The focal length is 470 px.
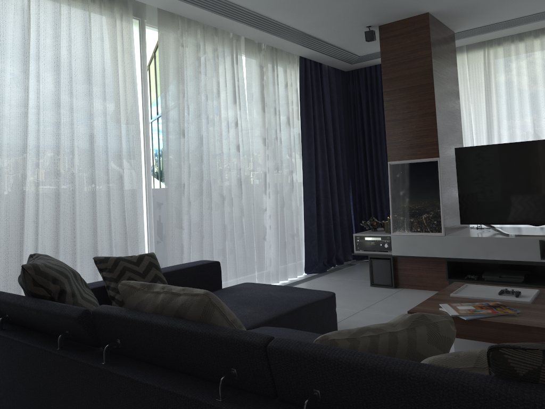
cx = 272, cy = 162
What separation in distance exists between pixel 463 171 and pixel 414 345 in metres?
3.37

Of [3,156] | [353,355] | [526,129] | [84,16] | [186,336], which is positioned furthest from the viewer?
[526,129]

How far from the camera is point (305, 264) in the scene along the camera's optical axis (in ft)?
17.8

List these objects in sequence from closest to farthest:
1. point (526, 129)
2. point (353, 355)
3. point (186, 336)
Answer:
point (353, 355)
point (186, 336)
point (526, 129)

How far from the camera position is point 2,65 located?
2.98 m

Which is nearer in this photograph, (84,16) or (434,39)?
(84,16)

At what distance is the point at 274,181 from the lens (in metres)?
5.04

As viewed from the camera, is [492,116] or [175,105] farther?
[492,116]

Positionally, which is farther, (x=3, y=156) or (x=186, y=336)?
(x=3, y=156)

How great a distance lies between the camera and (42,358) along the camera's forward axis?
181cm

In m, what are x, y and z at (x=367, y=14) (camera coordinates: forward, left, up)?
(4.31, -0.87, 1.36)

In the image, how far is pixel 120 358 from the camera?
1646mm

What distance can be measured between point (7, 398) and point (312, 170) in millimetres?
4044

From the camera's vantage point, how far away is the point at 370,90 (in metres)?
6.21

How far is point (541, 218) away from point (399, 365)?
136 inches

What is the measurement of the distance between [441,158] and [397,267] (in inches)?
43.9

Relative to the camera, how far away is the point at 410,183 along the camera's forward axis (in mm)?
4404

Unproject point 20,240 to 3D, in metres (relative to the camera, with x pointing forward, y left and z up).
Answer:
(2.95, 1.58, -0.49)

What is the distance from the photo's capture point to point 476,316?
223cm

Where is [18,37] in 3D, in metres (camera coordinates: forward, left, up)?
(3.07, 1.66, 0.82)

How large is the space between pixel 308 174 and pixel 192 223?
187 cm

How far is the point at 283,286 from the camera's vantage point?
3.37 m

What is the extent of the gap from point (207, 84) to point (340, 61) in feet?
7.20
